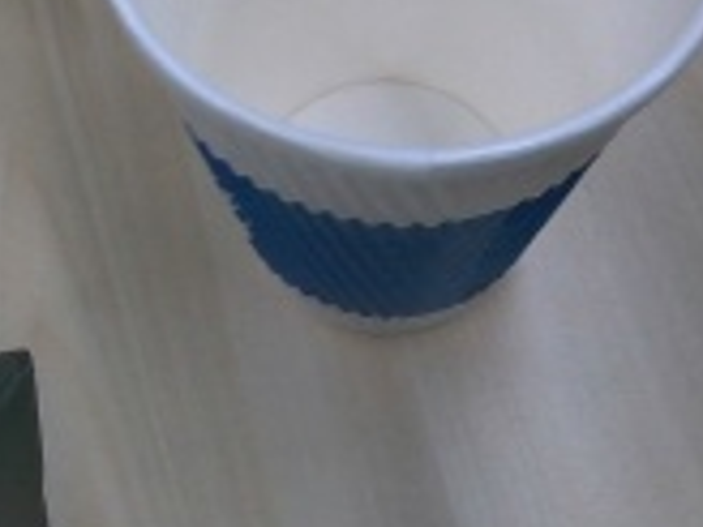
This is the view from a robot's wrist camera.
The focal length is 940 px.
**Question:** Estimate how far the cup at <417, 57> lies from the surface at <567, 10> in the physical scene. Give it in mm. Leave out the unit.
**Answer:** 45

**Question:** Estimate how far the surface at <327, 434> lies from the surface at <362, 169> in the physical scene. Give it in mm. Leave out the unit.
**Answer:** 88

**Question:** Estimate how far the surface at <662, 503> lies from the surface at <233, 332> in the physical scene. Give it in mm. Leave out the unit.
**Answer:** 91

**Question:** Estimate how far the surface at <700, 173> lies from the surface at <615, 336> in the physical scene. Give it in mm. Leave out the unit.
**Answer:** 43

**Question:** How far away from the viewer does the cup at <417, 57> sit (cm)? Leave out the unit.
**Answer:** 19.7

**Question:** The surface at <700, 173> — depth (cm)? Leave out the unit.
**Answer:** 20.5

